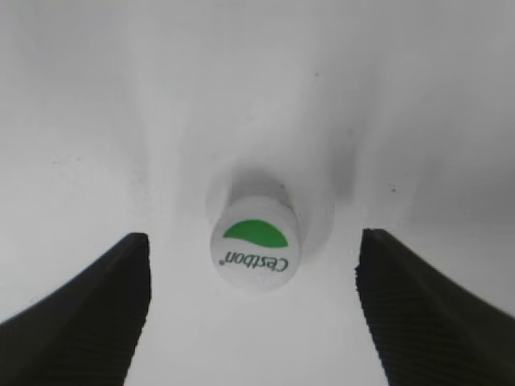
For the fingertips to be even with the cap, the arm must advance 7 millimeters.
